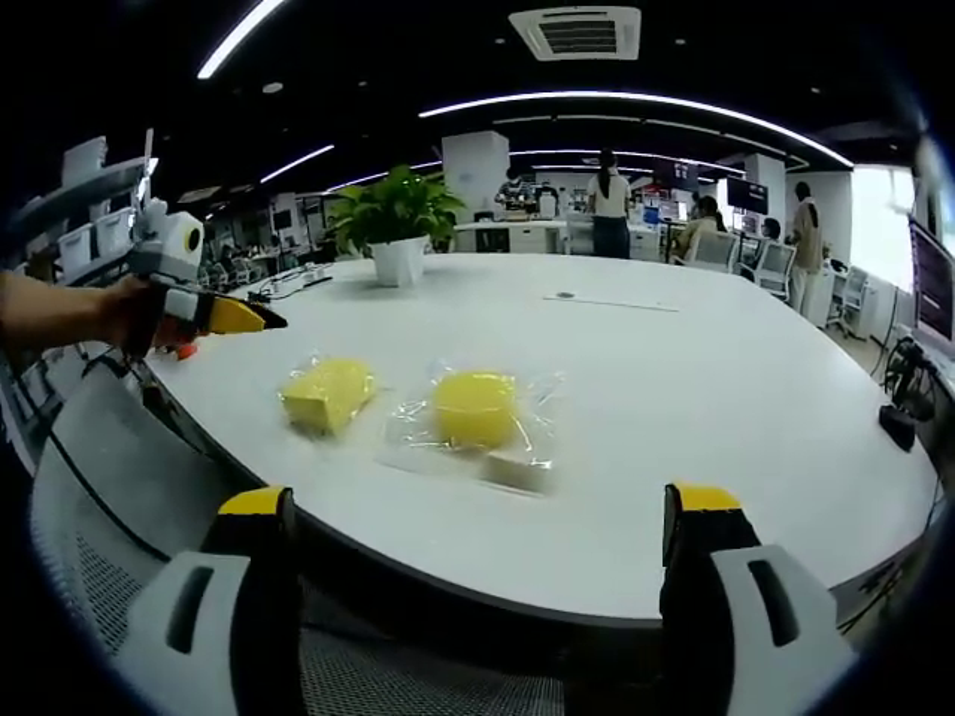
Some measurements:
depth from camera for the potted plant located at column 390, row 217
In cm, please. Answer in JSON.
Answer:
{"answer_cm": 72.2}
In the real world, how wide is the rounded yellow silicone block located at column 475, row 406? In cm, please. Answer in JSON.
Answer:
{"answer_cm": 6.7}
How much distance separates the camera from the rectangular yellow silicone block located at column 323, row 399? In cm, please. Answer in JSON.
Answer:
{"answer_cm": 27.2}
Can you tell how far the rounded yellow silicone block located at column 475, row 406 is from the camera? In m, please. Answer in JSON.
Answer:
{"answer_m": 0.256}
